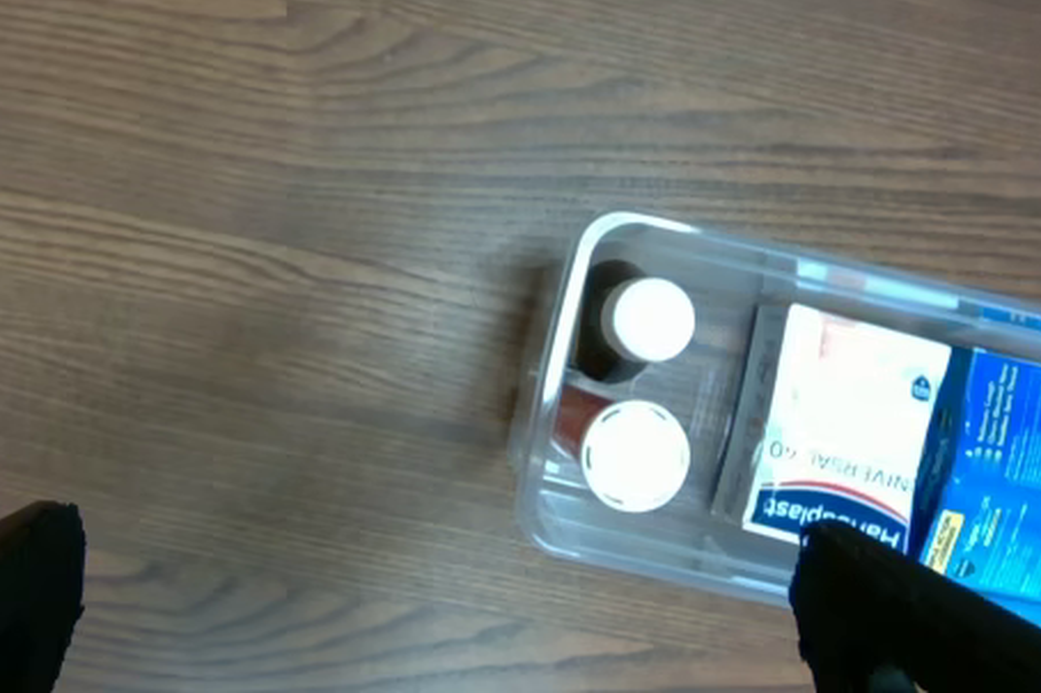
Seen from the camera, of the blue box and the white cap seen at [634, 444] the further one is the blue box.
The white cap seen at [634, 444] is approximately 34 millimeters in width.
